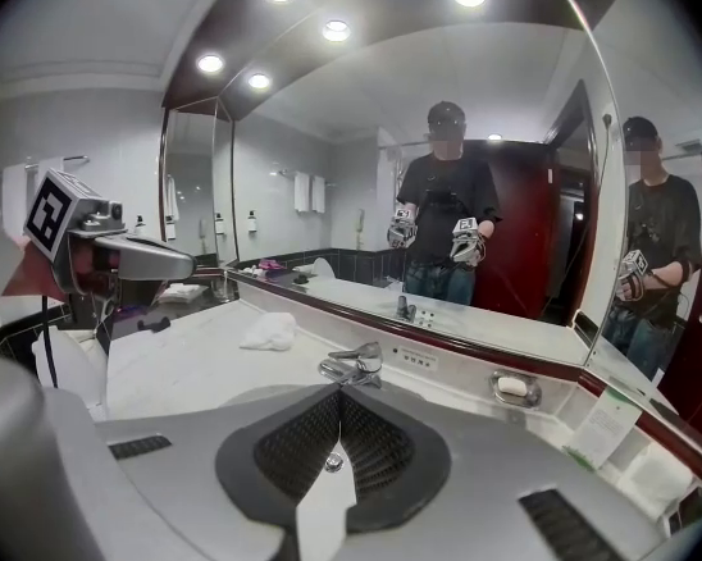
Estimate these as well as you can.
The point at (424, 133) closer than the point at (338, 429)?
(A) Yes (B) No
(B)
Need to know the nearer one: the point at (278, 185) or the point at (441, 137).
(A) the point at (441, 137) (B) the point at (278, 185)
(A)
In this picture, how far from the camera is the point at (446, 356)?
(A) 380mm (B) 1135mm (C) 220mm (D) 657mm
(A)
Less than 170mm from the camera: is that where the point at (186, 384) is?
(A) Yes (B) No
(B)
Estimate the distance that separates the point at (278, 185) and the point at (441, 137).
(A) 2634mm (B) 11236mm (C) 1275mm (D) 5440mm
(C)
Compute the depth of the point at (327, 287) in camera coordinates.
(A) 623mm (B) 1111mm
(B)
